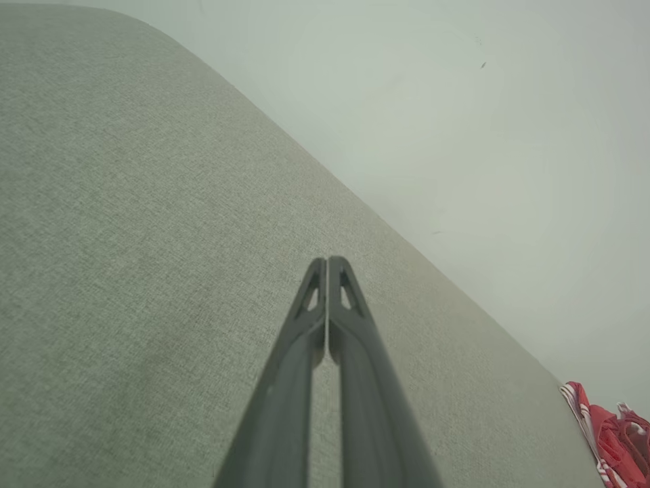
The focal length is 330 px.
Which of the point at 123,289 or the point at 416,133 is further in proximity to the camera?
the point at 416,133

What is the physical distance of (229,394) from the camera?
173 millimetres

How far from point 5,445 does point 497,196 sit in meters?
0.688

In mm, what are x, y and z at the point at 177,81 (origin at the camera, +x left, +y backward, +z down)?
(152, -339, -167)

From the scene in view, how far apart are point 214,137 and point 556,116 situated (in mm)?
544

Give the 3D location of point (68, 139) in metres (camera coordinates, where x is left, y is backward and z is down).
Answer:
(0.161, -0.202, -0.065)

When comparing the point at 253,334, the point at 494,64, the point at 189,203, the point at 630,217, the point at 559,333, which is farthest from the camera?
the point at 559,333

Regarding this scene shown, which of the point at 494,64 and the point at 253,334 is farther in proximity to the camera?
the point at 494,64

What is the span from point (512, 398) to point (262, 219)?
358mm

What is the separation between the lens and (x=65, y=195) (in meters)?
0.178

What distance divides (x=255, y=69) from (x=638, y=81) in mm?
609

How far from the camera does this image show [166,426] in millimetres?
146

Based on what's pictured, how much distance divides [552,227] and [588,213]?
0.063 metres

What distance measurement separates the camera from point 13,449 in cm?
11.0

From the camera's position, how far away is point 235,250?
0.767ft

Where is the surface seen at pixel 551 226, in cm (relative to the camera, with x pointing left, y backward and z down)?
(-43.6, -62.8, -3.4)

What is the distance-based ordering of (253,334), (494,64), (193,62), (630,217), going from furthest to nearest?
(630,217)
(494,64)
(193,62)
(253,334)

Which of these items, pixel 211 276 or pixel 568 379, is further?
pixel 568 379

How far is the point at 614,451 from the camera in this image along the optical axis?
454 mm

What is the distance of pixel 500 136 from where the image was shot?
564 mm

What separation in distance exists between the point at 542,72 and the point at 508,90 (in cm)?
5.3

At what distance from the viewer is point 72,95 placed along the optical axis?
0.230 m

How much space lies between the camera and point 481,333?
0.444 m
